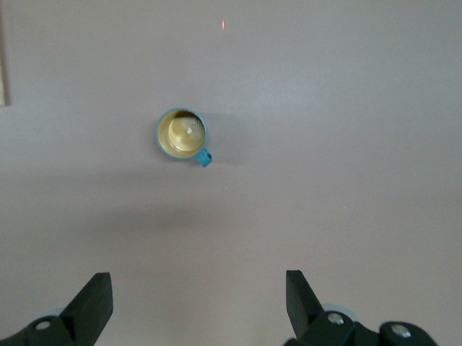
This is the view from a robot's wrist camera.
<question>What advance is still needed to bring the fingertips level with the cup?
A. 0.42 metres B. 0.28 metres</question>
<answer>A</answer>
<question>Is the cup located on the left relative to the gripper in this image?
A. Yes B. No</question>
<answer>A</answer>
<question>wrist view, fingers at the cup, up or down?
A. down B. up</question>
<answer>B</answer>
